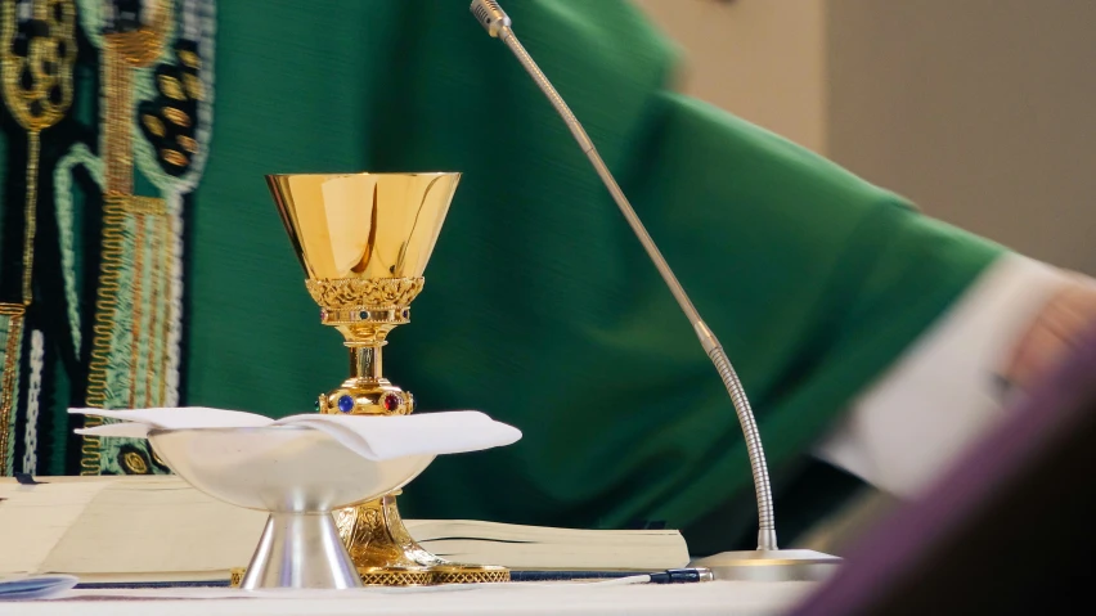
Whats the length of the gold metal object
Tell me briefly.

24 centimetres or so.

Camera-wise, the white cloth napkin or the white sleeve cuff, which is closer? Tell me briefly.

The white cloth napkin.

